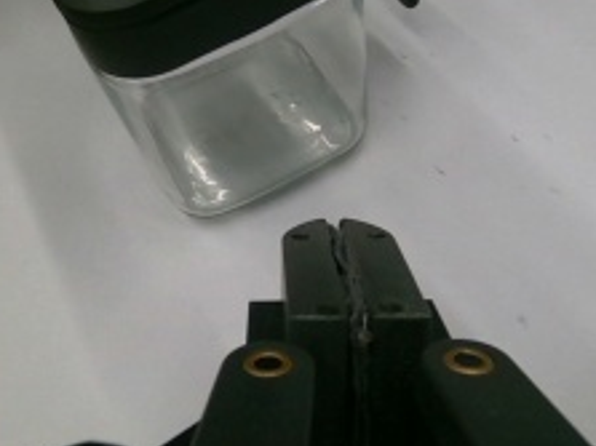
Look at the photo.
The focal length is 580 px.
is the spot at pixel <271, 367> closer than 4 centimetres to the camera
Options: Yes | No
No

is the spot at pixel <362, 361> closer than 20 centimetres to the camera
Options: No | Yes
Yes

is the spot at pixel <434, 233> closer than 40 centimetres to the camera
Options: No | Yes
Yes

is the spot at pixel <94, 289> closer than 10 centimetres to the camera
Options: Yes | No
No

is the spot at pixel <142, 172> closer than 43 centimetres to the camera
Options: No | Yes
Yes

is the spot at pixel <118, 198> closer than 50 centimetres to the camera
Options: Yes | No
Yes

Kindly provide the distance between the spot at pixel <434, 233> and the spot at pixel <271, 367>.
Options: 43 centimetres | 12 centimetres | 6 centimetres | 23 centimetres
12 centimetres

